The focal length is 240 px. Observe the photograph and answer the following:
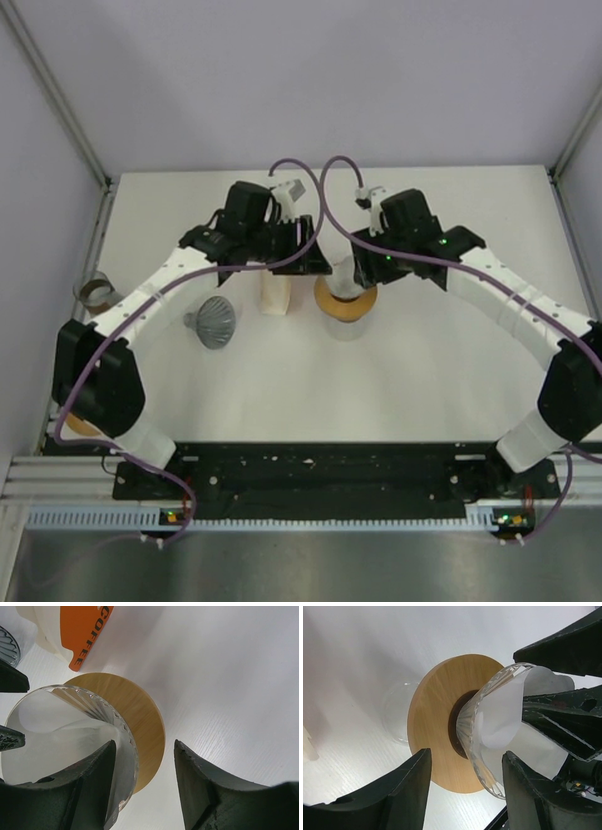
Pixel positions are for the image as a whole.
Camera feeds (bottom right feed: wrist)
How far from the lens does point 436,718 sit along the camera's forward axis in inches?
7.20

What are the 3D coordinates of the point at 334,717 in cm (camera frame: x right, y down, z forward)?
(-13.3, 0.0, 27.5)

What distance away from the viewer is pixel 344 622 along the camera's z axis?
0.274 m

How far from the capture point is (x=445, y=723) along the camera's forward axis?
0.616 ft

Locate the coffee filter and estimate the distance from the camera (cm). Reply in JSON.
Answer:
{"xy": [510, 710], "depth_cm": 13.6}

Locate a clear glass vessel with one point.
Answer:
[395, 714]

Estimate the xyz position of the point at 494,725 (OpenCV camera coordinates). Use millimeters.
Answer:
(25, 5, 139)

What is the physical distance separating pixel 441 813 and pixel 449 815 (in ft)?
0.054

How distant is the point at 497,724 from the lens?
13.9 centimetres

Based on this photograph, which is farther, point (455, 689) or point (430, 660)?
point (430, 660)

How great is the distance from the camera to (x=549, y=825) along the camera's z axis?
62 mm

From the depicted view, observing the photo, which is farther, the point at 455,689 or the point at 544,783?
the point at 455,689

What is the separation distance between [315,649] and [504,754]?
23.3 cm

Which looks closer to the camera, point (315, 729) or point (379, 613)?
point (315, 729)

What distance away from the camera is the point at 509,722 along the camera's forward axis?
0.450 feet

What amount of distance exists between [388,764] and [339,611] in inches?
7.39

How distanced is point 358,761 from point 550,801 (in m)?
0.266

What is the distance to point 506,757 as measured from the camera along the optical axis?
0.430 feet

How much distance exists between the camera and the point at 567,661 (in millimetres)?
192
